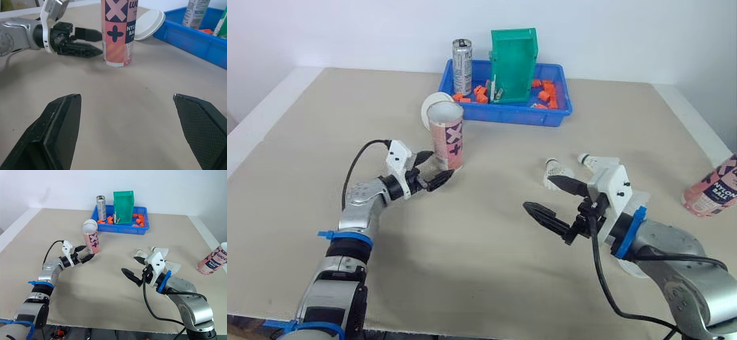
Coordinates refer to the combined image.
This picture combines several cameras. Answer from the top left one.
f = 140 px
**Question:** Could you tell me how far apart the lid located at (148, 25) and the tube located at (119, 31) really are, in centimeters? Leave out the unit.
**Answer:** 15.8

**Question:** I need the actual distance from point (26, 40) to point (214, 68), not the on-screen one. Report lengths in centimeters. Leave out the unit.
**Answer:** 39.8

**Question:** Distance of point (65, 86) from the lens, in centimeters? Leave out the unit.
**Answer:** 25.1

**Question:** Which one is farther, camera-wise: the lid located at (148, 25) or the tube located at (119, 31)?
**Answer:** lid

